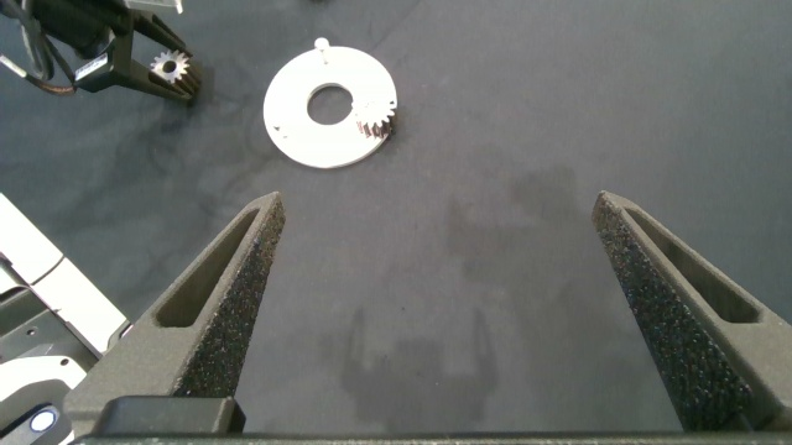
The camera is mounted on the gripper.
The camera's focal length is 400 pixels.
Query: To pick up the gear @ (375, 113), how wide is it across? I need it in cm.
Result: 3.8 cm.
